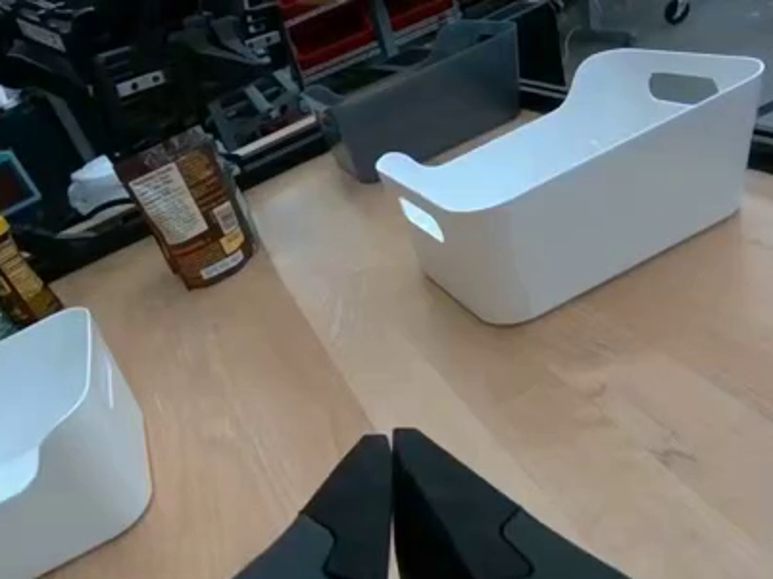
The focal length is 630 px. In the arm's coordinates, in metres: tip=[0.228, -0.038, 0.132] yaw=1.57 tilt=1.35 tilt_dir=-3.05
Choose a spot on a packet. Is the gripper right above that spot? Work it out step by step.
Packet: at (185, 214)
Spot straight below the gripper: below the picture
Gap right in the picture ≈ -0.171 m
Gap up in the picture ≈ 0.408 m
Picture right, in the arm's axes = (cos(yaw), sin(yaw)) = (cos(1.57), sin(1.57)) = (0.001, 1.000)
Picture up, in the arm's axes = (-sin(yaw), cos(yaw)) = (-1.000, 0.001)
Move = gap right × picture right + gap up × picture up = -0.171 × (0.001, 1.000) + 0.408 × (-1.000, 0.001) = (-0.408, -0.171) m
Target = tip + move = (0.228, -0.038) + (-0.408, -0.171) = (-0.180, -0.209) m
Length of the move = √((-0.408)² + (-0.171)²) = 0.442 m
Lined up (within 0.02 m)? 0.442 ≥ 0.02, so no
